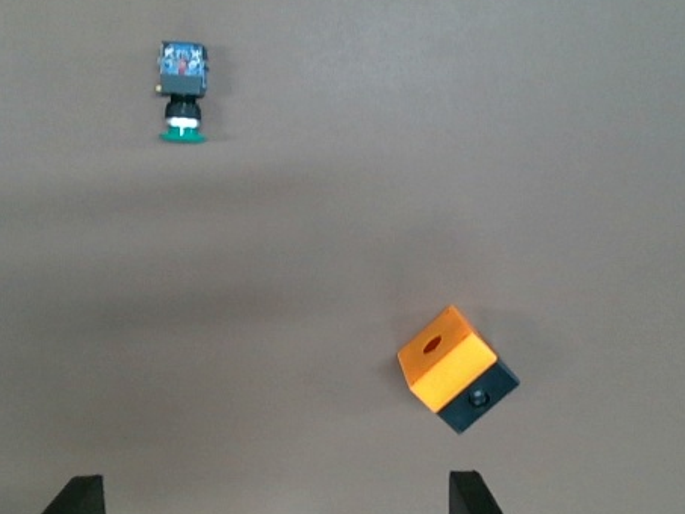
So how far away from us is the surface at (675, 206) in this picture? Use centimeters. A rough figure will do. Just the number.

55

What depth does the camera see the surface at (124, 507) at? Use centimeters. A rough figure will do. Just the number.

60

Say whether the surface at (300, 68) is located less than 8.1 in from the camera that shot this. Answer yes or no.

no

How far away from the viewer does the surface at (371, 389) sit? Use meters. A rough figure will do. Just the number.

0.58

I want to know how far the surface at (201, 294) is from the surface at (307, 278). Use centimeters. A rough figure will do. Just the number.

10

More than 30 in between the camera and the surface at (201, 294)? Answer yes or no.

no

